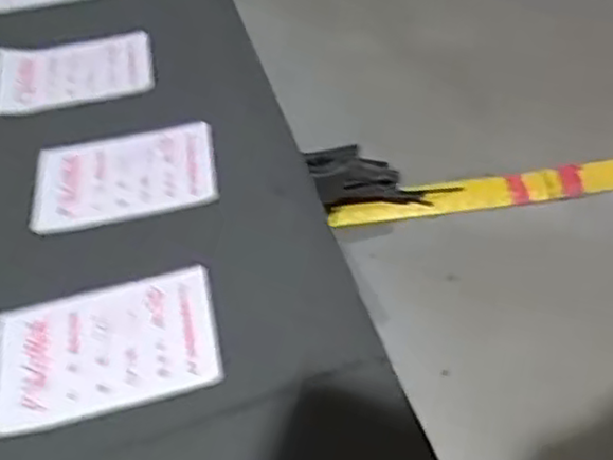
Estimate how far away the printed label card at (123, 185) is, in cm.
48.2
